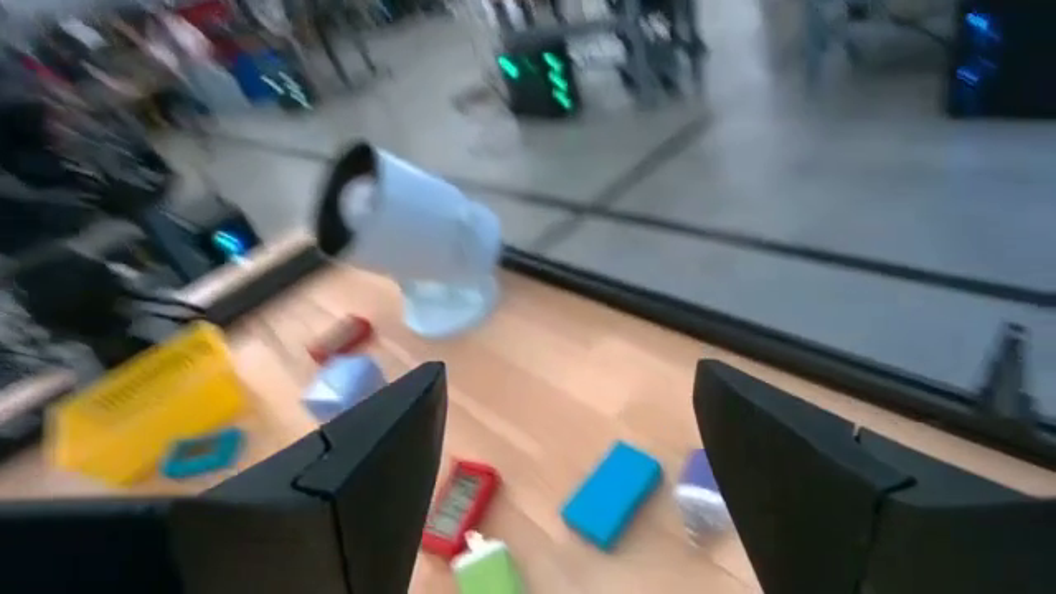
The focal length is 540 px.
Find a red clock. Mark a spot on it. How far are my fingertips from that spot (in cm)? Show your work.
Where the fingertips would meet: pixel (578, 386), depth ~ 10.9 cm
Red clock: pixel (467, 492), depth ~ 35.7 cm
Ahead = object depth - fingertip depth = 35.7 - 10.9 = 24.8 cm
Right of the fingertips ~ -4.9 cm
Down from the fingertips ~ 11.3 cm
Distance = sqrt(ahead**2 + right**2 + down**2) = sqrt(24.8**2 + (-4.9)**2 + 11.3**2) = 27.7 cm
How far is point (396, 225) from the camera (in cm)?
43.2
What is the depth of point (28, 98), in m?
0.423
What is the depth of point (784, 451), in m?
0.075
